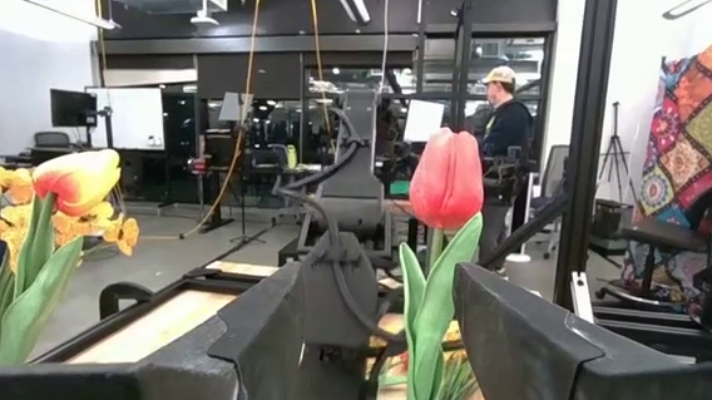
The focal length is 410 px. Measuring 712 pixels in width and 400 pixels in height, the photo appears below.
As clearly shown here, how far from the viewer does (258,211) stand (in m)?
4.893

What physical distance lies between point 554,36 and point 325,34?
2539 mm

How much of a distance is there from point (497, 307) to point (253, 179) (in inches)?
185.08

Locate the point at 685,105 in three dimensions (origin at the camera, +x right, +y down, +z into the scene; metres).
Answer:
(2.178, -0.621, 2.758)

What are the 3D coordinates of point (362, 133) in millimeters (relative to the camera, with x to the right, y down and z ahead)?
(7, -73, 453)

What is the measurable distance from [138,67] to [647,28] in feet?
17.633

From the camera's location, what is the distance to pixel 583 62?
0.654 m

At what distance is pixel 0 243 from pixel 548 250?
442.1 centimetres

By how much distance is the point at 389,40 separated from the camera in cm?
463.4

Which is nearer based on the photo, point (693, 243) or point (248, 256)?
point (693, 243)

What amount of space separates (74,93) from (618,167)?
4906 millimetres

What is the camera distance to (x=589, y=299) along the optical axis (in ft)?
2.169

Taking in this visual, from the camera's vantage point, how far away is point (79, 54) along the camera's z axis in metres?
4.654

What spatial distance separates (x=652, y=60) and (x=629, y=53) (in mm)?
185

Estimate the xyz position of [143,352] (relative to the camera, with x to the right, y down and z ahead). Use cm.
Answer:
(-31.6, 22.8, 58.3)

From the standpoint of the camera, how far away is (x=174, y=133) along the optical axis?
5.024m

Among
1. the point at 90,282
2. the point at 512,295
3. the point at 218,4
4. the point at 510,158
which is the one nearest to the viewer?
the point at 512,295

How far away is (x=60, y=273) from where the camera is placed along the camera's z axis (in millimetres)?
198

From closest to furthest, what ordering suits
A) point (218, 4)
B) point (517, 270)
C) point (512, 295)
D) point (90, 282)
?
point (512, 295), point (90, 282), point (517, 270), point (218, 4)

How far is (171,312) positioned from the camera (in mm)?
721

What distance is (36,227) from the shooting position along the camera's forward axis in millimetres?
218

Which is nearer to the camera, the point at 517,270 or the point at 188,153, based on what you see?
the point at 517,270

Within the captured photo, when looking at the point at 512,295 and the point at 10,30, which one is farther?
the point at 10,30
